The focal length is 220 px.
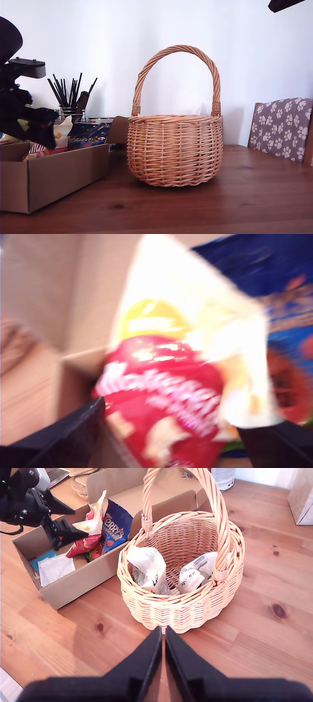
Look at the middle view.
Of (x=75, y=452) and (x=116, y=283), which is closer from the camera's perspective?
(x=75, y=452)

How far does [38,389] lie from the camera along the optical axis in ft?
0.845

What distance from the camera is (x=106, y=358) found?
0.191 metres

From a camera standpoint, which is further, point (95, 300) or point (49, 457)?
point (95, 300)

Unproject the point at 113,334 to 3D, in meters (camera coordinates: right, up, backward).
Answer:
(-0.039, 0.016, -0.185)

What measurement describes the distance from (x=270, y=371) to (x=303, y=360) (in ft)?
0.065

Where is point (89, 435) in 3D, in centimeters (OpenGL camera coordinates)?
(-3.5, -4.1, -11.1)

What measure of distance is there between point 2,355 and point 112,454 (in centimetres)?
17.7

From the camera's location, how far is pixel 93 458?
0.203 meters

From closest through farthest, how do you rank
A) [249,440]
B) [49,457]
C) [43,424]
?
1. [49,457]
2. [249,440]
3. [43,424]

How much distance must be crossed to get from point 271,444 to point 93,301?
0.182 meters

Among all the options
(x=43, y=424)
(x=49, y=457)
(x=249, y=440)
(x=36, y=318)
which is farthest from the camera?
(x=43, y=424)

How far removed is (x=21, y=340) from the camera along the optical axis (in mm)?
268

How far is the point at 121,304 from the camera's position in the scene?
0.656 feet

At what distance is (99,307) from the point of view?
20.4 cm

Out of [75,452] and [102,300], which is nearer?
[75,452]

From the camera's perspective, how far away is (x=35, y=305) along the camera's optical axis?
184 millimetres

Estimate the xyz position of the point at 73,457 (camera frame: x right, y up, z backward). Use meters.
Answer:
(-0.038, -0.045, -0.096)

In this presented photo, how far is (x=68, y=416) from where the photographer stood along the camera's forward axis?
0.104 m

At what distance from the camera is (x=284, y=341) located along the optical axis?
0.463ft

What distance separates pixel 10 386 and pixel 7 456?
25.0 cm
